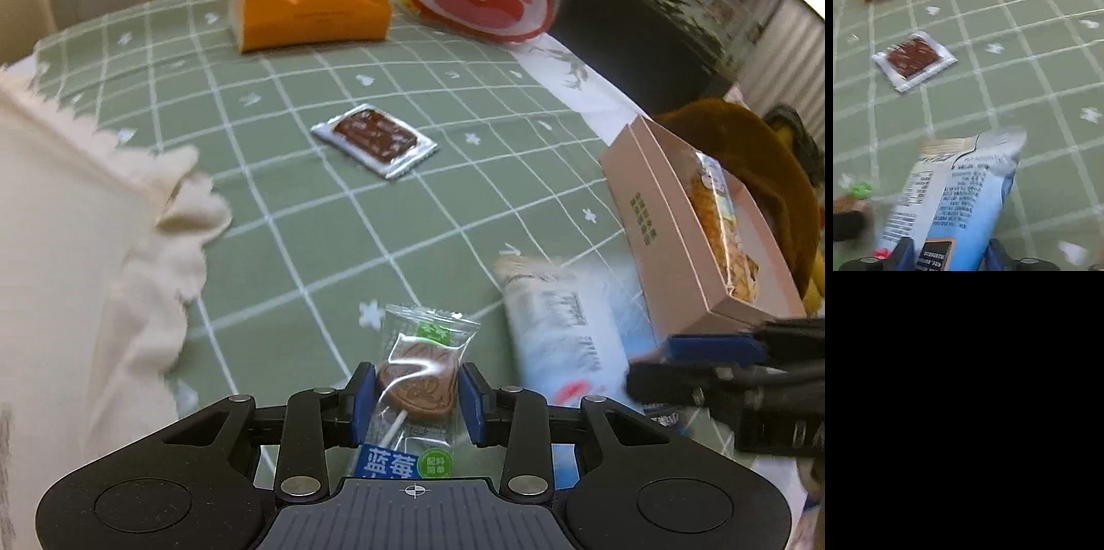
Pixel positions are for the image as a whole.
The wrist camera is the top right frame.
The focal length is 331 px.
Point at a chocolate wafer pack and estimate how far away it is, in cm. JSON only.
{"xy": [915, 58], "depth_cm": 31.4}
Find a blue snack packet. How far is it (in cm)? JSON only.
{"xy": [956, 204], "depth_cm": 13.8}
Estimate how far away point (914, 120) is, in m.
0.278
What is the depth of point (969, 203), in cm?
13.6
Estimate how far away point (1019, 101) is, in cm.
26.0
